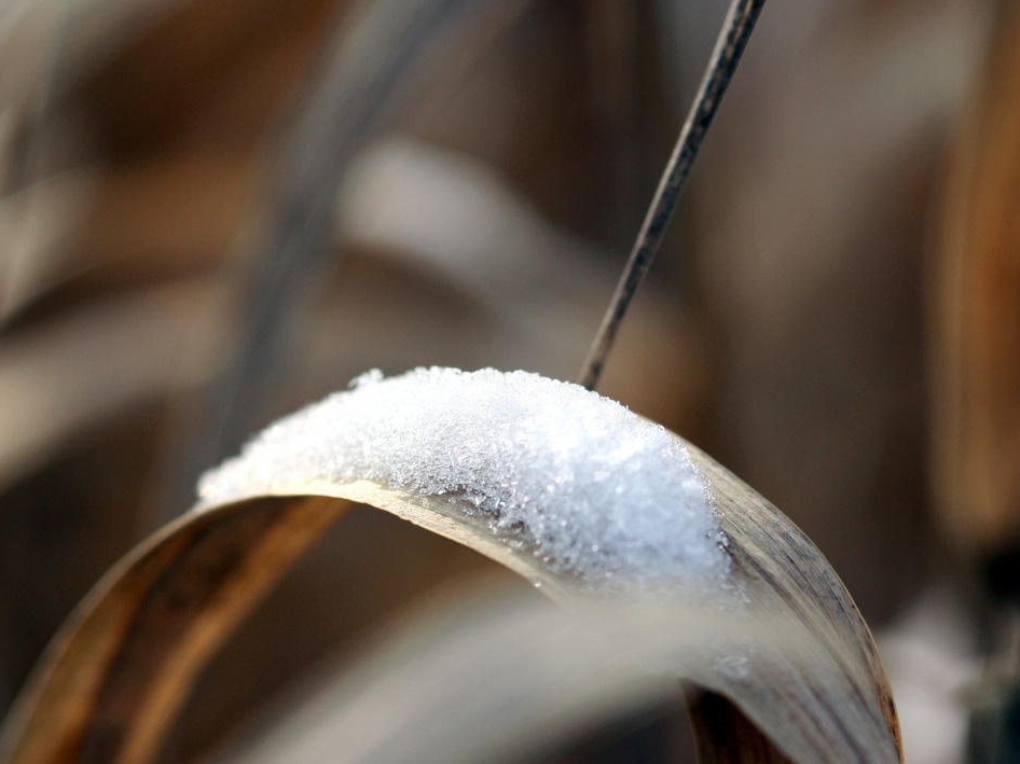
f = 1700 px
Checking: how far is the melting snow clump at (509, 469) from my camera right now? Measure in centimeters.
10.7
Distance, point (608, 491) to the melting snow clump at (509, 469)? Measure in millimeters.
7
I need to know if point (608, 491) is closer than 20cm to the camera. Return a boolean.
true
